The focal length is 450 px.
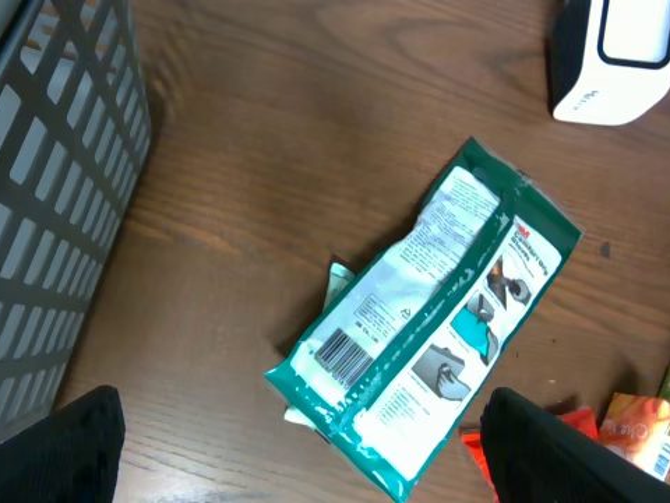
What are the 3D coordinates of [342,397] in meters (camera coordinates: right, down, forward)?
(0.005, 0.108, 0.336)

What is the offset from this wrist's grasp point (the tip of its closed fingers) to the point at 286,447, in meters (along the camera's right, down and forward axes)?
(-0.031, 0.124, 0.267)

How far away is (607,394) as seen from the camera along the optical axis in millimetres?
423

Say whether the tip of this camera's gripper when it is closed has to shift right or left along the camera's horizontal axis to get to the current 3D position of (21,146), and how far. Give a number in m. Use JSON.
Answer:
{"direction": "left", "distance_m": 0.105}

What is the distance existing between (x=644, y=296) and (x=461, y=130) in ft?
0.768

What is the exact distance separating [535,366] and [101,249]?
372 millimetres

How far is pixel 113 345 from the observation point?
0.352m

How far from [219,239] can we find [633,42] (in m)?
0.398

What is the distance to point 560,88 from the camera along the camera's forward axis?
453mm

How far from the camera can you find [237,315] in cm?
37.5

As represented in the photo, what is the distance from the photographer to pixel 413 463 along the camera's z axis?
1.120 feet

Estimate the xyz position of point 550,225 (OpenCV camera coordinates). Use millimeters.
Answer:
(194, -23, 425)

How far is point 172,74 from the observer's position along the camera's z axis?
40.5 centimetres

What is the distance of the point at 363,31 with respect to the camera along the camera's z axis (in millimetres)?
451

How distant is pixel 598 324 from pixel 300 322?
10.87 inches

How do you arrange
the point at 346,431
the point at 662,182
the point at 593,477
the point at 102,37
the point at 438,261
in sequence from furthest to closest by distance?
1. the point at 662,182
2. the point at 438,261
3. the point at 346,431
4. the point at 102,37
5. the point at 593,477

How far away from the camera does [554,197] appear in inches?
17.85

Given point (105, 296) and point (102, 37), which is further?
point (105, 296)

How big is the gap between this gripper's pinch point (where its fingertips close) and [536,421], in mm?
46

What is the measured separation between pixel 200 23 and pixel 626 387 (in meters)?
0.518

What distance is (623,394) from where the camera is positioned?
0.411m

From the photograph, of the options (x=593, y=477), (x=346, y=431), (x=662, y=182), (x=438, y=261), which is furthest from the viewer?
(x=662, y=182)

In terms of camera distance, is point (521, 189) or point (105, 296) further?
point (521, 189)

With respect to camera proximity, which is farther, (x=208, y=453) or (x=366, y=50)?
(x=366, y=50)

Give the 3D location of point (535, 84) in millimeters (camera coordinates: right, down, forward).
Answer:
(202, -170, 476)

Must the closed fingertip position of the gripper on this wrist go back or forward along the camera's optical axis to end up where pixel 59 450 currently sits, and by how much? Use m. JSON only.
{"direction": "back", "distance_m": 0.023}

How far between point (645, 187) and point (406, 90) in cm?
26.0
